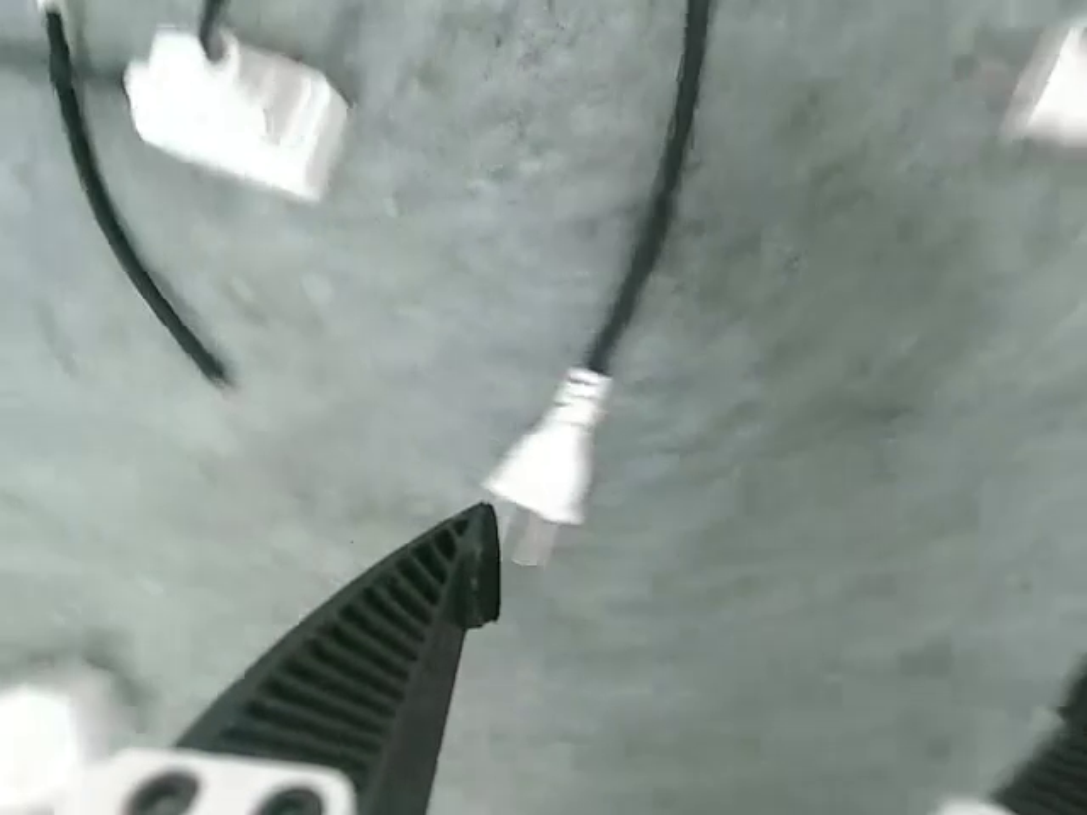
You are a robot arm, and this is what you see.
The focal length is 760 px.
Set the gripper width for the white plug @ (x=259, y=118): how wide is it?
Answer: I'd say 1.3 in.
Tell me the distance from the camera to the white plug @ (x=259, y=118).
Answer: Approximately 7.6 in.
